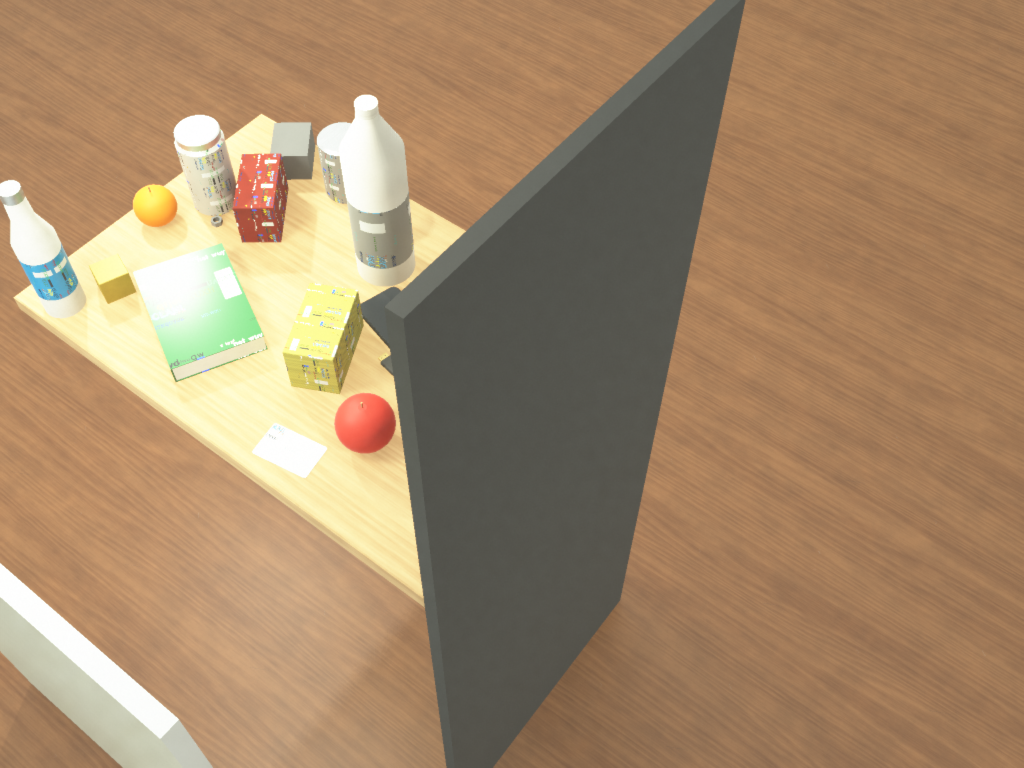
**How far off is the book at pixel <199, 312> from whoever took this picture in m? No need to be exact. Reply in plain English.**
The picture puts the book at pixel <199, 312> at a depth of 1.6 metres.

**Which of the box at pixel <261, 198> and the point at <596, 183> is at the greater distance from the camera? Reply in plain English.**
Comparing the box at pixel <261, 198> with the point at <596, 183>, the object at greater depth is the box at pixel <261, 198>.

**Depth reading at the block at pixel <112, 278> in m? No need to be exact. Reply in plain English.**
The depth of the block at pixel <112, 278> is 1.6 metres.

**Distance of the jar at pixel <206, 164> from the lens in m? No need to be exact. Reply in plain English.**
The picture puts the jar at pixel <206, 164> at a depth of 1.6 metres.

